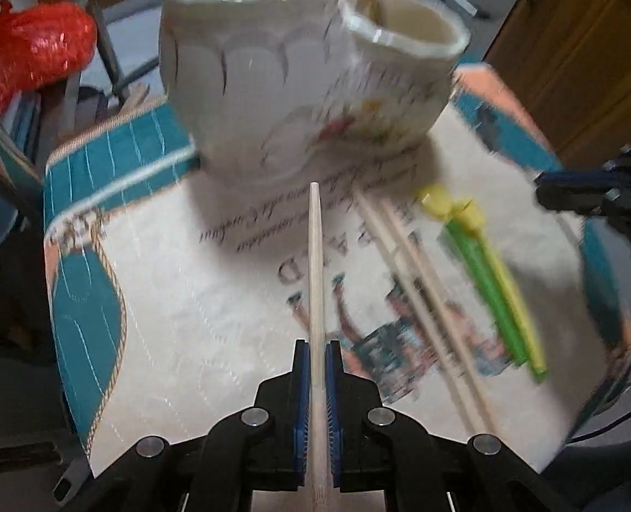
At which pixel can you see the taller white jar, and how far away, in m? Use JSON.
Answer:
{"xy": [243, 50], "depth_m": 0.108}

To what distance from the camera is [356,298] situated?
0.190 metres

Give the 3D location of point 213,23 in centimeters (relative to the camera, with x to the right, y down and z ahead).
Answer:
(-3.8, -8.7, 9.9)

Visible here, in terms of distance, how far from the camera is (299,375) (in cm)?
9.8

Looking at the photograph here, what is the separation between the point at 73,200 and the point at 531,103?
0.837 m

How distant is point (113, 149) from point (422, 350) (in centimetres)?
24.6

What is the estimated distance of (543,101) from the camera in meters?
0.563

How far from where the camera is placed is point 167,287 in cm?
17.7

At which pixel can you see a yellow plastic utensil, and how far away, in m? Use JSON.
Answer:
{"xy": [471, 218], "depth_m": 0.216}

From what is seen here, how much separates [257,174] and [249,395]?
0.124 m

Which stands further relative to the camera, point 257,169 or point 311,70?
point 257,169

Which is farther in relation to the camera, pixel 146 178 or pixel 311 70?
pixel 146 178

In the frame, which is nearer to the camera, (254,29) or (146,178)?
(254,29)

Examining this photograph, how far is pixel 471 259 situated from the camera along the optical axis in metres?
0.207

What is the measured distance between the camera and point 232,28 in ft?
0.329

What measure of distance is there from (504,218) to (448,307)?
93mm

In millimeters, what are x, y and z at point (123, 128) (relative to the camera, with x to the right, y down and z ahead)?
(-142, -96, 208)

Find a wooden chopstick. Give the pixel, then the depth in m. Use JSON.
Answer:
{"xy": [315, 263], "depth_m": 0.152}

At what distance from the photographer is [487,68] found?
30.0cm

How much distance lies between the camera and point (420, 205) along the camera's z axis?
0.720 ft

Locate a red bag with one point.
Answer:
(19, 50)
